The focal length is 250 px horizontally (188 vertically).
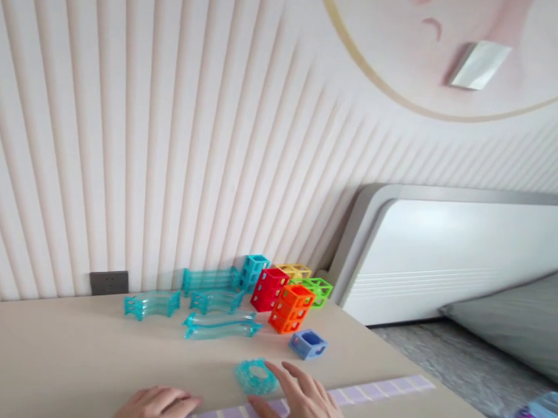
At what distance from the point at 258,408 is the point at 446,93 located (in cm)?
85.2

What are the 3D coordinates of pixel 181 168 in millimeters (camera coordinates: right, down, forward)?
(-190, -108, 480)

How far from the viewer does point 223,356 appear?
0.44 meters

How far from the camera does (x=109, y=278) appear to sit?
1.621ft

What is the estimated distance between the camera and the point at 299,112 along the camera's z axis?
55.5cm

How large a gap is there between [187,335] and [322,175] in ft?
1.81

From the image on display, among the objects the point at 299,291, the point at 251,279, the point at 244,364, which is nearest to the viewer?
the point at 244,364

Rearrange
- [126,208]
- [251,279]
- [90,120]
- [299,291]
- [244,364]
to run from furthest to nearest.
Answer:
[251,279] → [299,291] → [126,208] → [244,364] → [90,120]

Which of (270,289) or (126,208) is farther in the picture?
(270,289)

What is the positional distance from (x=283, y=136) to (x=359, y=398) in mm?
624

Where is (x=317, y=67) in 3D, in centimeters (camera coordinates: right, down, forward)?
(5.5, -32.8, 53.2)

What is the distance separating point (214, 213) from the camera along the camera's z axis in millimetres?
563

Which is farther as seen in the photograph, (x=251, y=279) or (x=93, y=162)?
(x=251, y=279)

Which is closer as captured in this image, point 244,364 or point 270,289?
point 244,364

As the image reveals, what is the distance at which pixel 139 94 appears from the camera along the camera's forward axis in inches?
15.22

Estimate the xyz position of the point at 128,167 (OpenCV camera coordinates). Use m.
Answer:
(-0.275, -0.108, 0.425)

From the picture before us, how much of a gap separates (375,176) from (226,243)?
1.386 ft

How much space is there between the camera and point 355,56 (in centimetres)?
56.0

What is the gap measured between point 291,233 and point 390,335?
1.977ft

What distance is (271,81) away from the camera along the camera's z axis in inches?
19.55

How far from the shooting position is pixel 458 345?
3.285 feet

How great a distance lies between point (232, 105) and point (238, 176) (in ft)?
0.56

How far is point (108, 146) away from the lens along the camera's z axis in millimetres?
392
